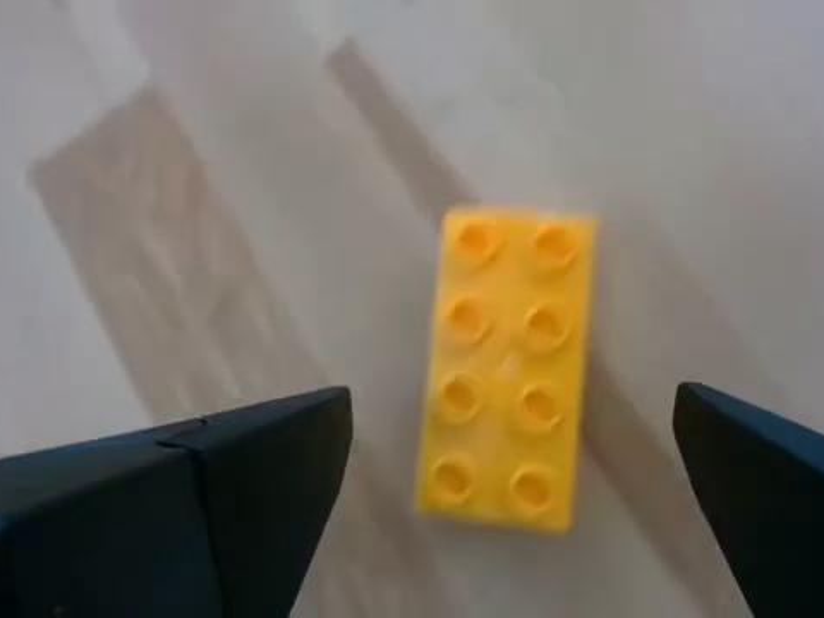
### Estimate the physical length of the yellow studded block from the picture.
I'd say 5.8 centimetres.

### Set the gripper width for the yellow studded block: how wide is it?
Roughly 2.8 centimetres.

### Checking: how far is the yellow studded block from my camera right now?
That's 10.5 centimetres.

